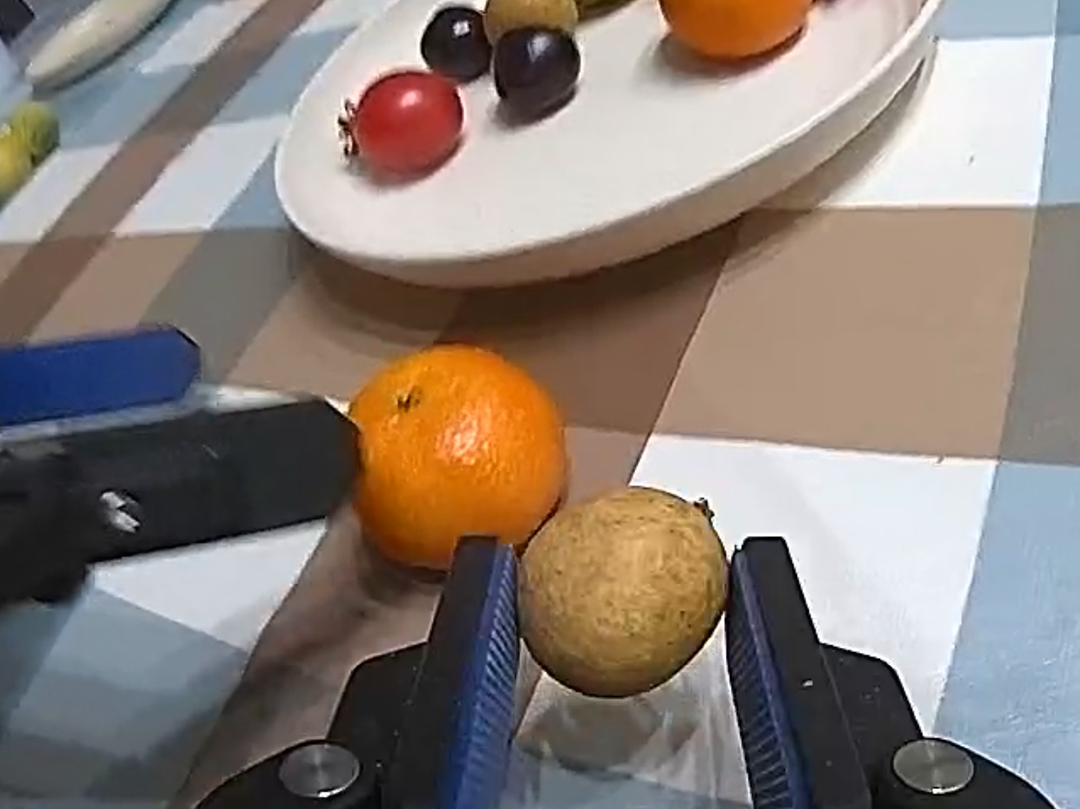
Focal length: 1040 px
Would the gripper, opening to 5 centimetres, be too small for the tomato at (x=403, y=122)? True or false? False
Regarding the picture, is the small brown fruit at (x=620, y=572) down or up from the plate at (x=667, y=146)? down
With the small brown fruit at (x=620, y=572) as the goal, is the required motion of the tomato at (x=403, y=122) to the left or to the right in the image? right
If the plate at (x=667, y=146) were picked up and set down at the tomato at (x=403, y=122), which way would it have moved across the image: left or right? left
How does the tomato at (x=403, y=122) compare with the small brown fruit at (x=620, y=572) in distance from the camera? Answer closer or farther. farther
